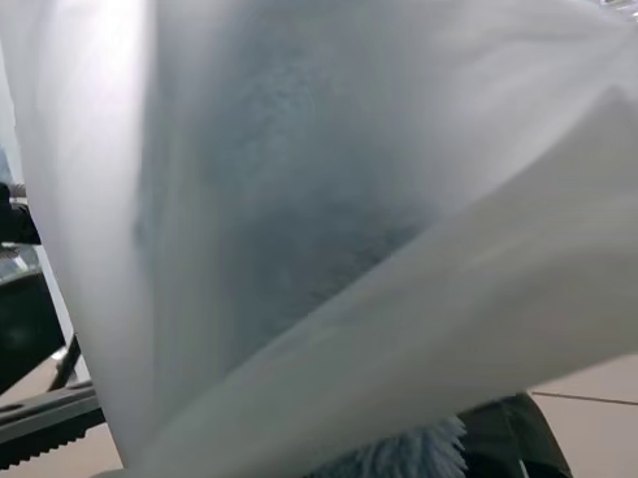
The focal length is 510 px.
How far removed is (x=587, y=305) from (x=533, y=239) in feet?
0.033

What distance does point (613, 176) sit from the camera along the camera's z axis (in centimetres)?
6.7

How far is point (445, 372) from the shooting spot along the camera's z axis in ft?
0.214

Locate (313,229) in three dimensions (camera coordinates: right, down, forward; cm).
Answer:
(-0.1, -0.1, 7.6)

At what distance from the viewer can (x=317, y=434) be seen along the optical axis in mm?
64

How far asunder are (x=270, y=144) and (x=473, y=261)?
0.035m

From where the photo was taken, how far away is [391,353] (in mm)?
65

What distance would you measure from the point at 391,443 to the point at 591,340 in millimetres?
28

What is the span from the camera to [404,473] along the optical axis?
0.204ft

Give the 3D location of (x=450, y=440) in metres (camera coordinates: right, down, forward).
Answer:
(0.016, 0.025, 0.064)

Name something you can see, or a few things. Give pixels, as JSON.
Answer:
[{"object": "light blue towel", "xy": [282, 198]}]

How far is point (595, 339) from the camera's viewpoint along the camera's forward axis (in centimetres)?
6.4

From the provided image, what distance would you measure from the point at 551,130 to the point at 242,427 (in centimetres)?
5.8

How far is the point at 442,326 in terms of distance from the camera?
0.065m

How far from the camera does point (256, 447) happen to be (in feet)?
0.215
